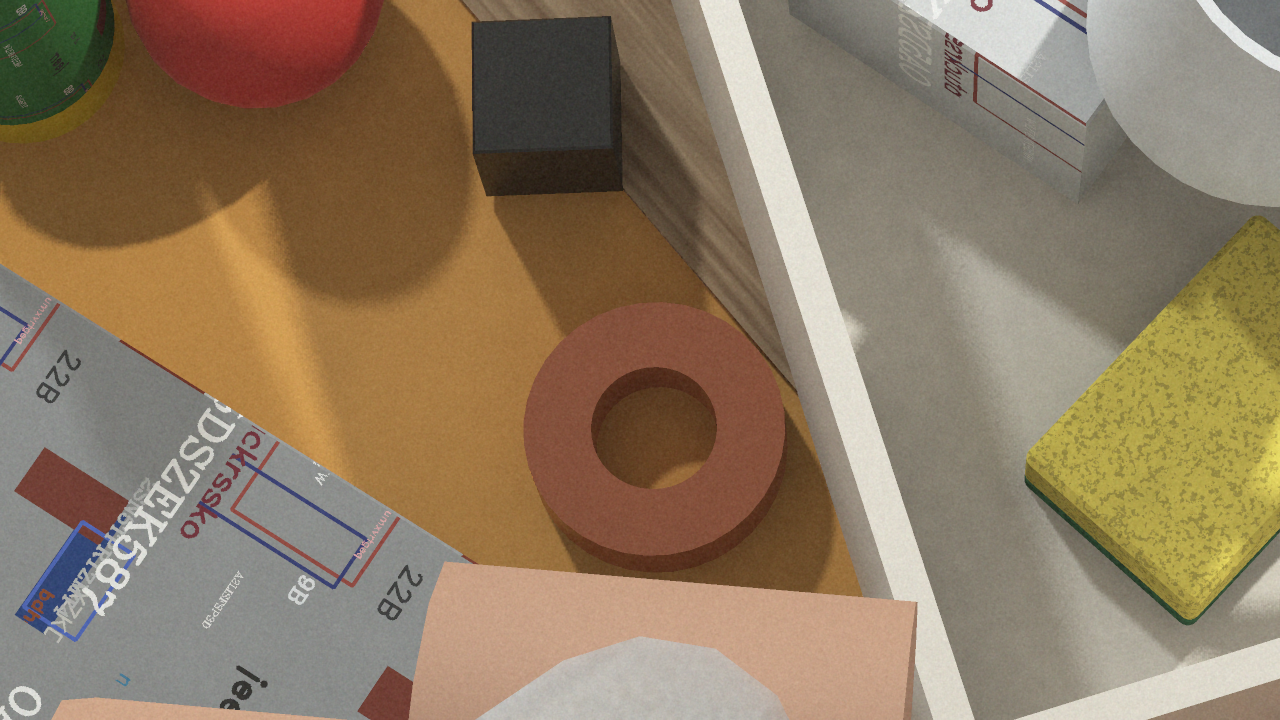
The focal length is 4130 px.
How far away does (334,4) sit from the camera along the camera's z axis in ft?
3.445

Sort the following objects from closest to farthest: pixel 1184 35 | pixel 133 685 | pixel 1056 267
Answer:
pixel 1184 35, pixel 133 685, pixel 1056 267

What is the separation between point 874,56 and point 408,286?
0.445 ft

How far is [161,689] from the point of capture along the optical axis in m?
0.995

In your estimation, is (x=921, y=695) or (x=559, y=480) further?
(x=559, y=480)

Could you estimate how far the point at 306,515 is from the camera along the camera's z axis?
3.296ft

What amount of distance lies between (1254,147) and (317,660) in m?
0.254

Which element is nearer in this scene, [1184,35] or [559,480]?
[1184,35]

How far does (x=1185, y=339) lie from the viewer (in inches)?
40.69

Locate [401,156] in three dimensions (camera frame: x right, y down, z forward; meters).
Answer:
(-0.063, -0.054, 1.090)

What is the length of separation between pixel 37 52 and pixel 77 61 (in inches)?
0.91

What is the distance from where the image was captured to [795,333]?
3.257 feet

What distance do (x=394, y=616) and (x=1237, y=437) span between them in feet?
0.702

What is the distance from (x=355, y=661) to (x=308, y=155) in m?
0.161

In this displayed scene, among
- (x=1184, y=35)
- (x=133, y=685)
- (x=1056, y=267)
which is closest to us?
(x=1184, y=35)

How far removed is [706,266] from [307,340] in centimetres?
10.6

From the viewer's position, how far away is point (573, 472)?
104.4 cm

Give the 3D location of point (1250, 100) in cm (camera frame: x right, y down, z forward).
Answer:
(13.8, -5.9, 93.3)

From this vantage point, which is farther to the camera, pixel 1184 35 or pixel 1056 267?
pixel 1056 267

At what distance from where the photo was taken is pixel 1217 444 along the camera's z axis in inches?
40.37

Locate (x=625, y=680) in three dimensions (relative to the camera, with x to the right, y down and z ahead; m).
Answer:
(-0.003, 0.056, 0.717)

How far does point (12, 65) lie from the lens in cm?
104.5

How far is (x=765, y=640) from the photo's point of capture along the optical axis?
81.4 cm
